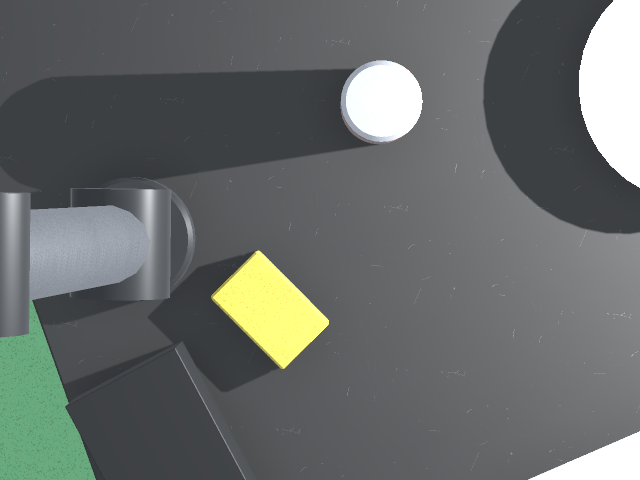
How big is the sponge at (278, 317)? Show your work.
True size ≈ 8.9 cm
Endpoints: (234, 273), (306, 345)
Size in pixels = √((306 − 234)² + (345 − 273)²) = 102 px
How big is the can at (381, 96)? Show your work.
True size ≈ 6.7 cm
Endpoints: (381, 60), (381, 143)
Size in pixels = 143 − 60 = 83 px
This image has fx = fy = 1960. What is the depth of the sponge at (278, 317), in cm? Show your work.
Depth = focal length × true size / size in pixels = 1960 × 8.9 / 102 = 171.0 cm
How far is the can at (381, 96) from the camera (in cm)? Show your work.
Depth = focal length × true size / size in pixels = 1960 × 6.7 / 83 = 158.2 cm
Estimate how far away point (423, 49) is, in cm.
170.3
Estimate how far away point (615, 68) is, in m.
1.691
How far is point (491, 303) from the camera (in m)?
1.710
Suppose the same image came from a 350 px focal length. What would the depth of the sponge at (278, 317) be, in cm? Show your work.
Depth = focal length × true size / size in pixels = 350 × 8.9 / 102 = 30.5 cm
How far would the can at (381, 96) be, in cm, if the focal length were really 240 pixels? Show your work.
Depth = focal length × true size / size in pixels = 240 × 6.7 / 83 = 19.4 cm
